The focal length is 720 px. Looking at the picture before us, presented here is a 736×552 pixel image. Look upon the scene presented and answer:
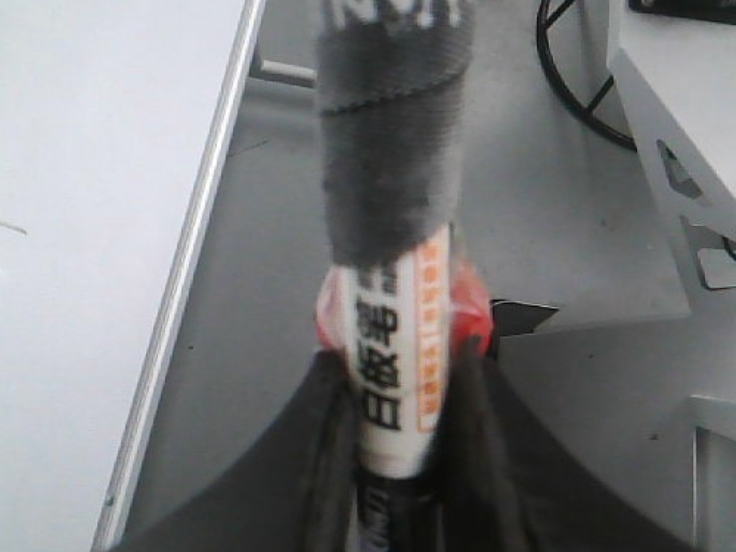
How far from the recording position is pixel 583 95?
1.289 metres

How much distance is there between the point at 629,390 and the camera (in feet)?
2.100

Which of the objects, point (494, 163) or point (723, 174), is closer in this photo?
point (723, 174)

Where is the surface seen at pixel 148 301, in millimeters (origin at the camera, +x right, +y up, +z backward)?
(-126, -15, -427)

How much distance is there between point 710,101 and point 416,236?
406 mm

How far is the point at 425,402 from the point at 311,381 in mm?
17

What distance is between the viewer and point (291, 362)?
1.122m

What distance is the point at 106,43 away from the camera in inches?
15.83

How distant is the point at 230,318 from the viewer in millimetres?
1142

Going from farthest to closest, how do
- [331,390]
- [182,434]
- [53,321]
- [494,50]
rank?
[494,50]
[182,434]
[53,321]
[331,390]

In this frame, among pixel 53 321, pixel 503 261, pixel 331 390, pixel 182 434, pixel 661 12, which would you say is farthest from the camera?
pixel 503 261

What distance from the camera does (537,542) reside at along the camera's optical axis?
0.233 ft

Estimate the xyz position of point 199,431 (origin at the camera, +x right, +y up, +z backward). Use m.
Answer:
(-0.244, -0.226, -1.085)

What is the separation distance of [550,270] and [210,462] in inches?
23.90

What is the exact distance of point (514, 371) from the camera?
883mm

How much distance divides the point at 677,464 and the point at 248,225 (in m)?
0.800

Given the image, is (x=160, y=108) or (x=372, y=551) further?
(x=160, y=108)

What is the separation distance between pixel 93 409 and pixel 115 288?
0.065m

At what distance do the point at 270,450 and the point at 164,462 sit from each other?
3.437 feet

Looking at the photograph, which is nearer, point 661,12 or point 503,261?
point 661,12

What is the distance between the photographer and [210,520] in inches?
2.86

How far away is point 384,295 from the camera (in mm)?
96

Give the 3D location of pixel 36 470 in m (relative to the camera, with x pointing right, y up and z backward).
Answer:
(-0.161, -0.094, -0.369)
